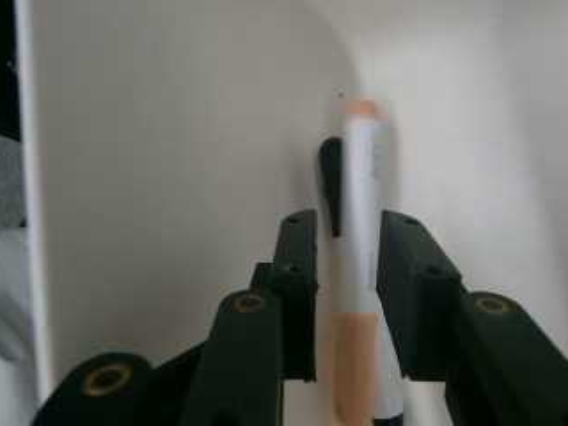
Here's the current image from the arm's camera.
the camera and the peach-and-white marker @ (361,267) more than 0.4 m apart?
no

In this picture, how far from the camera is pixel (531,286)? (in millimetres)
approx. 157 mm

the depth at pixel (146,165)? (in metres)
approx. 0.083 m

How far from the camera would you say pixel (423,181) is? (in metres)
approx. 0.177 m

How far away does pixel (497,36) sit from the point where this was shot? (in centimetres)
approx. 16.7 cm

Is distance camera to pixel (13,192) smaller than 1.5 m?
yes

